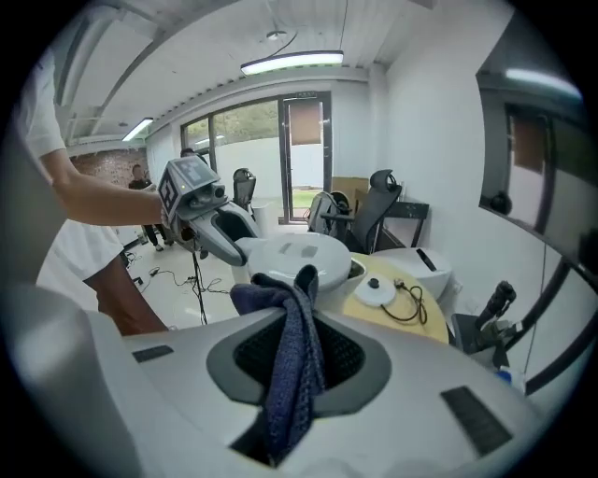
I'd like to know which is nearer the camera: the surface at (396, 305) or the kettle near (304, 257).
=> The kettle near (304, 257) is nearer the lens.
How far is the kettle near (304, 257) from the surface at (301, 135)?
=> Somewhere around 283cm.
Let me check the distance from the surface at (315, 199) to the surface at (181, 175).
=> Around 106cm, point to point.
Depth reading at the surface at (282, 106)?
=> Close to 204cm.
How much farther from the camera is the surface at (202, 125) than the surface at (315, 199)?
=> 114cm farther.
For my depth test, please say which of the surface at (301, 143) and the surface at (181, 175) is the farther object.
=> The surface at (301, 143), by depth.
